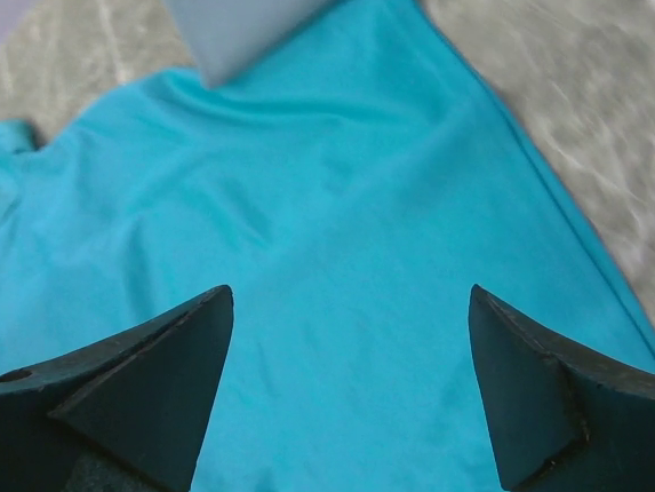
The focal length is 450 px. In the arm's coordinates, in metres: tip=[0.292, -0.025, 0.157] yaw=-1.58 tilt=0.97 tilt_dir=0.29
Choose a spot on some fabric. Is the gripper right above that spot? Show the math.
Fabric: at (353, 182)
Spot straight below the gripper: (450, 281)
Offset right in the image ≈ -0.067 m
Offset up in the image ≈ 0.066 m
Image right, in the arm's axes = (cos(yaw), sin(yaw)) = (cos(-1.58), sin(-1.58)) = (-0.009, -1.000)
Image up, in the arm's axes = (-sin(yaw), cos(yaw)) = (1.000, -0.009)
Move = offset right * image right + offset up * image up = -0.067 * (-0.009, -1.000) + 0.066 * (1.000, -0.009) = (0.067, 0.066) m
Target = tip + move = (0.292, -0.025) + (0.067, 0.066) = (0.359, 0.041) m
Distance to move = sqrt(0.067^2 + 0.066^2) = 0.094 m
Lined up (within 0.02 m)? 0.094 >= 0.02, so no
